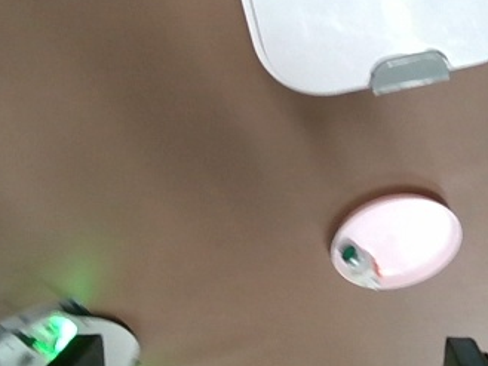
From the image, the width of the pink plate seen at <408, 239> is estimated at 187 mm.
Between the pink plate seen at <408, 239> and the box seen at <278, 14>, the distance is 480 mm.
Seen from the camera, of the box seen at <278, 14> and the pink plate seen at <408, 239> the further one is the pink plate.
